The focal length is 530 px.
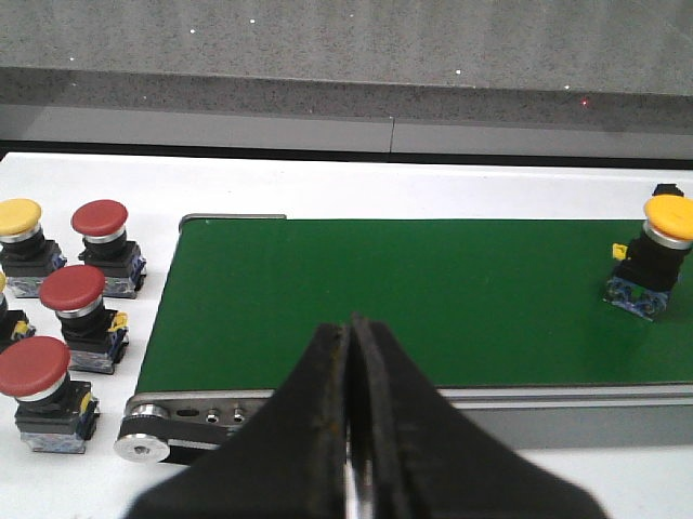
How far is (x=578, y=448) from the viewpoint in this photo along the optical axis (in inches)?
13.91

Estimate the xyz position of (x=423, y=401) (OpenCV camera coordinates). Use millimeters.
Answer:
(12, 25, 81)

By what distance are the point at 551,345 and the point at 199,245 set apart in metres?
0.24

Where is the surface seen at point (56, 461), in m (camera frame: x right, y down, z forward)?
(-0.179, 0.139, 0.329)

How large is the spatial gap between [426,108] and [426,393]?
19.58 inches

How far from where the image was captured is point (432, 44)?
2.012 feet

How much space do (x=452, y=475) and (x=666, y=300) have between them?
1.131ft

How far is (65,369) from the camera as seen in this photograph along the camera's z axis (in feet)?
0.98

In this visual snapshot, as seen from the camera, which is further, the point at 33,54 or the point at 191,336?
the point at 33,54

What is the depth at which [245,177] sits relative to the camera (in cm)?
56.3

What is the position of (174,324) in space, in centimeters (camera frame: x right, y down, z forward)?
(-10.6, 5.5, 32.8)

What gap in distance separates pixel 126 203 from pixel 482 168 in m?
0.38

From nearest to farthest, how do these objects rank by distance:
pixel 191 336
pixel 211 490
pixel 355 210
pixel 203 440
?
pixel 211 490, pixel 203 440, pixel 191 336, pixel 355 210

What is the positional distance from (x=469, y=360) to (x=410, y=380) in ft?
0.79

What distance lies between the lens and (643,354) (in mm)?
325

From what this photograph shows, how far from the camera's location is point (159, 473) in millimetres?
329

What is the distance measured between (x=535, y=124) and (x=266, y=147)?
0.29 m

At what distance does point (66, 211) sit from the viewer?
508 mm

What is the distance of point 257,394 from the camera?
29.3cm

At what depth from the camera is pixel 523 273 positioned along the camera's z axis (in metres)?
0.37

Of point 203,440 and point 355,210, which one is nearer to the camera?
point 203,440

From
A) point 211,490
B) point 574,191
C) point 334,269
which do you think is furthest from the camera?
point 574,191
